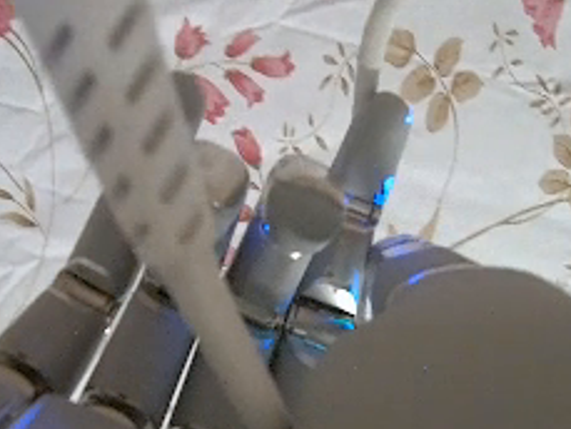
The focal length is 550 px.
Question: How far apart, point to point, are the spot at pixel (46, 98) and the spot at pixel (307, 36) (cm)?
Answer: Roughly 15.2 cm.

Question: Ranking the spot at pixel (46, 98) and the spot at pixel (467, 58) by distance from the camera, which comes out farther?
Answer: The more distant is the spot at pixel (467, 58).

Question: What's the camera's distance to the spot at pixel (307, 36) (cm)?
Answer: 34.4 cm, roughly.

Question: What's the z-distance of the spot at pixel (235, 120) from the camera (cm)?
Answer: Around 33.2 cm.

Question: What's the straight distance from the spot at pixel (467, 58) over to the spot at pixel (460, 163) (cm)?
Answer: 5.7 cm

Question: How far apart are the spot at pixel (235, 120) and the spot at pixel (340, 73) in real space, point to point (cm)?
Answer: Looks like 6.8 cm.

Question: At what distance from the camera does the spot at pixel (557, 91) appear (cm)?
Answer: That's 38.7 cm.

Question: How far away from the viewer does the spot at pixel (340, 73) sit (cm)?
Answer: Somewhere near 34.9 cm.

